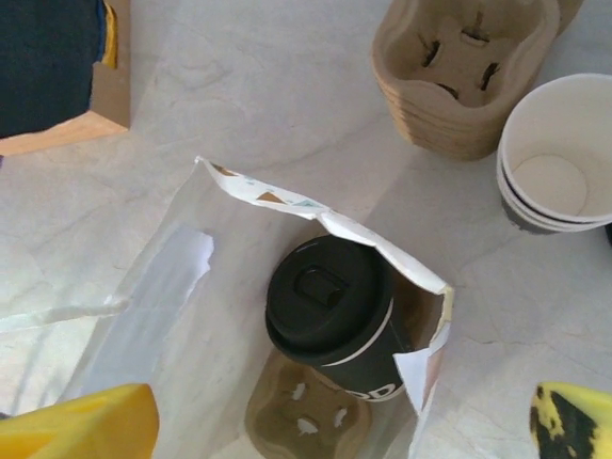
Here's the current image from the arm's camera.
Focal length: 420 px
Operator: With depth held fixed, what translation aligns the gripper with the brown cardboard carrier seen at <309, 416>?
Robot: 0.028 m left and 0.248 m down should do it.
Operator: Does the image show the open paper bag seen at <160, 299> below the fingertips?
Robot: No.
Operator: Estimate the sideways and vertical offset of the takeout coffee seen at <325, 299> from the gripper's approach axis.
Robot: To center the takeout coffee seen at <325, 299> on the tool axis, the gripper moves 0.009 m left and 0.069 m down.
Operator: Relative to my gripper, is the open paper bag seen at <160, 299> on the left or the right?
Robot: Going by the photo, left.
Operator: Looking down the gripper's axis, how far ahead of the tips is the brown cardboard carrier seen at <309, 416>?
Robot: Around 0.217 m to go.
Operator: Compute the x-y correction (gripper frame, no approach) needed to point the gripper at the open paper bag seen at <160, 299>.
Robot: In the gripper frame, pointing the fingers straight at the open paper bag seen at <160, 299> calls for a shift of 0.080 m left and 0.031 m down.
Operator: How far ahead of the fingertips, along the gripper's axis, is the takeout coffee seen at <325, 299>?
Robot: Looks like 0.147 m.
